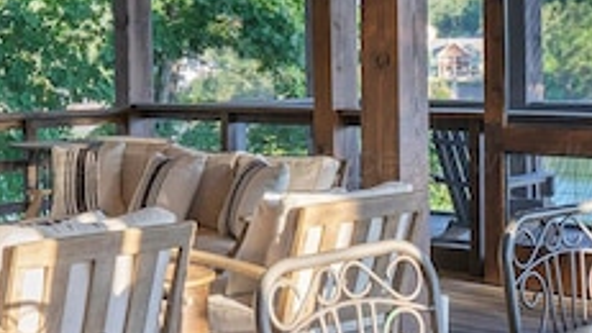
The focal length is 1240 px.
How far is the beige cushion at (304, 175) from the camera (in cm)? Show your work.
Edges: (269, 162), (340, 160)
Physical span ≈ 34.8 cm
Span in pixels = √((340 - 269)² + (162 - 160)²) = 71 px
Depth = focal length × physical span / span in pixels = 1240 × 34.8 / 71 = 607.8 cm
